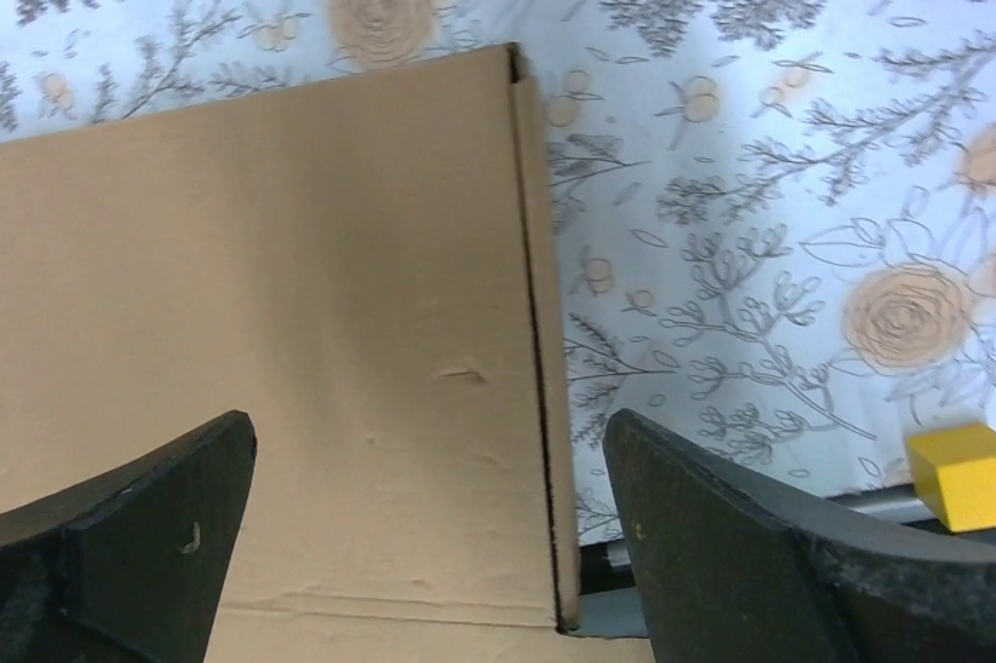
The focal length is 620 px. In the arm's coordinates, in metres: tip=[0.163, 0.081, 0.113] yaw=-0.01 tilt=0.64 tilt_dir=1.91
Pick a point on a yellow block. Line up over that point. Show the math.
Yellow block: pixel (971, 469)
Where the gripper would land: (468, 368)
Gap right in the picture: about 0.161 m
Gap up in the picture: about -0.036 m
Picture right, in the arm's axes = (cos(yaw), sin(yaw)) = (cos(-0.01), sin(-0.01)) = (1.000, -0.010)
Picture up, in the arm's axes = (-sin(yaw), cos(yaw)) = (0.010, 1.000)
Move = gap right * picture right + gap up * picture up = 0.161 * (1.000, -0.010) + (-0.036) * (0.010, 1.000) = (0.161, -0.038) m
Target = tip + move = (0.163, 0.081) + (0.161, -0.038) = (0.324, 0.043) m
Length of the move = sqrt(0.161^2 + (-0.038)^2) = 0.165 m
Lined up before moving (within 0.02 m)? 0.165 >= 0.02, so no
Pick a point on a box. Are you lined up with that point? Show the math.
Box: pixel (268, 255)
Where the gripper would land: (468, 368)
Gap right in the picture: about -0.065 m
Gap up in the picture: about 0.033 m
Picture right, in the arm's axes = (cos(yaw), sin(yaw)) = (cos(-0.01), sin(-0.01)) = (1.000, -0.010)
Picture up, in the arm's axes = (-sin(yaw), cos(yaw)) = (0.010, 1.000)
Move = gap right * picture right + gap up * picture up = -0.065 * (1.000, -0.010) + 0.033 * (0.010, 1.000) = (-0.065, 0.034) m
Target = tip + move = (0.163, 0.081) + (-0.065, 0.034) = (0.098, 0.115) m
Length of the move = sqrt((-0.065)^2 + 0.034^2) = 0.073 m
Lined up (within 0.02 m)? 0.073 >= 0.02, so no
